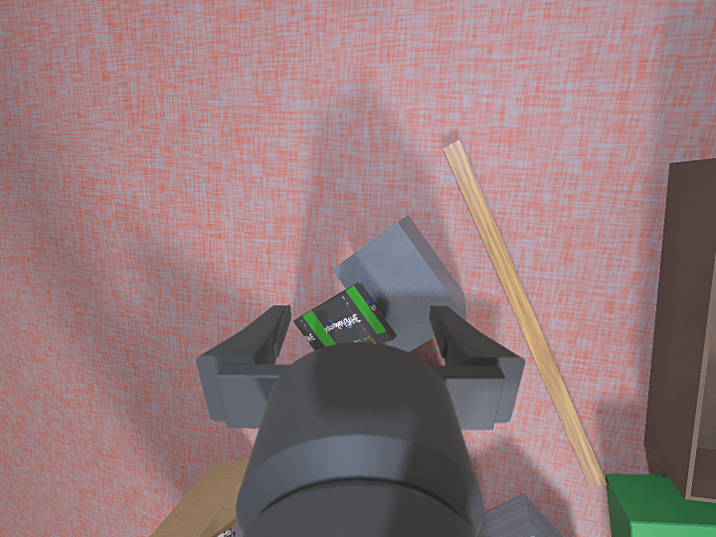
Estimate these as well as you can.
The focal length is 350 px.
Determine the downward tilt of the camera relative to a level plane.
approximately 70°

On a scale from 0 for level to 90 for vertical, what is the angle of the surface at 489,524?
approximately 90°

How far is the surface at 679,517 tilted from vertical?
approximately 0°

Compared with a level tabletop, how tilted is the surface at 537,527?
approximately 90°

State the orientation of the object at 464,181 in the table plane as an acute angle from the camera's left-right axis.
approximately 64°

